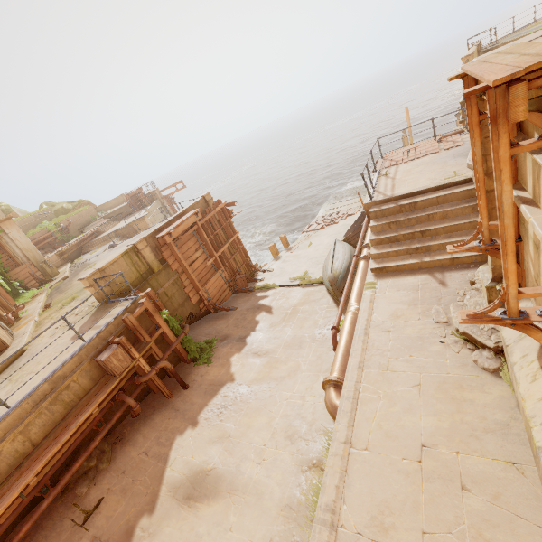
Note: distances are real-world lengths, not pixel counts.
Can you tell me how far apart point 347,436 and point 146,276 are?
9795 millimetres

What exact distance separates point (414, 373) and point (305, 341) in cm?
478

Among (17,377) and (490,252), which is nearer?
(490,252)

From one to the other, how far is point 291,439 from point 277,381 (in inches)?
80.6

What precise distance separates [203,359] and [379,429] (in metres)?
6.88

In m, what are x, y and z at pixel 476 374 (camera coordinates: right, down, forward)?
(3.57, 1.80, 5.15)

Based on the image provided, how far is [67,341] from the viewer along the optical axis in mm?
8664

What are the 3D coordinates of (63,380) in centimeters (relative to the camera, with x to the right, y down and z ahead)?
(-532, 281, 729)

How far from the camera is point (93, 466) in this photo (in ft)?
23.5

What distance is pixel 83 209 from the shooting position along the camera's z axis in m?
30.6

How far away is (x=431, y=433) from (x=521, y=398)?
1.34 m

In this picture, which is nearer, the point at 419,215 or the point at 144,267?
the point at 419,215

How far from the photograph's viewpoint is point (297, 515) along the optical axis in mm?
5321

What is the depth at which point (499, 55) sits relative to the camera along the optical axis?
3.41 meters

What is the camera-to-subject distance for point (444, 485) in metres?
4.06

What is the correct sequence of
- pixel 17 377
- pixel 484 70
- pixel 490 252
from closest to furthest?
pixel 484 70 → pixel 490 252 → pixel 17 377

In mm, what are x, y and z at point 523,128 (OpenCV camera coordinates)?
(3294, -1863, 3850)

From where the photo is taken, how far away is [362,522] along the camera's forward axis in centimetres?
406

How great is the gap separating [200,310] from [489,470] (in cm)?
1181

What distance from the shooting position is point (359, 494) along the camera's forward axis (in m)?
4.34

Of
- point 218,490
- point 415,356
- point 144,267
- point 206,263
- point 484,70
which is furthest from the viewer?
point 206,263

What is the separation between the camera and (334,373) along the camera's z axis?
7.17 metres

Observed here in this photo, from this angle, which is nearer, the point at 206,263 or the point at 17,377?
the point at 17,377
